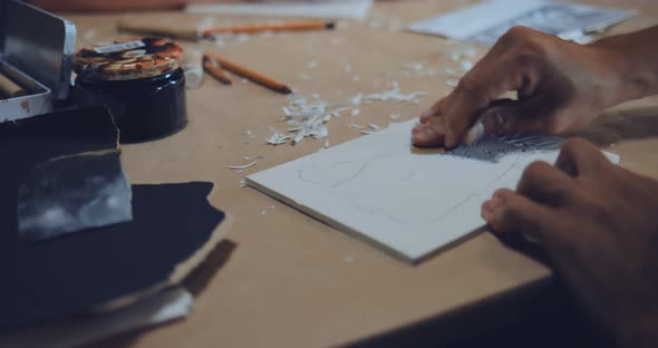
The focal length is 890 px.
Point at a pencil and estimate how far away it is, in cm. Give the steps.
Pixel: (270, 28)
Edge pixels: (201, 31), (335, 25)
Size in pixels = √((335 - 201)² + (31 - 25)²) = 134 px
True size ≈ 13.6 cm
Depth = focal length × true size / size in pixels = 890 × 13.6 / 134 = 90.3 cm
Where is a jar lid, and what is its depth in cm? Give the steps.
Pixel: (127, 59)
Edge pixels: (74, 64), (182, 54)
Size in pixels = √((182 - 74)² + (64 - 54)²) = 108 px
True size ≈ 7.5 cm
Depth = focal length × true size / size in pixels = 890 × 7.5 / 108 = 61.8 cm
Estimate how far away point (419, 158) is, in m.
0.58
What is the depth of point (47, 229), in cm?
49.4
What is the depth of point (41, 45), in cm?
64.9
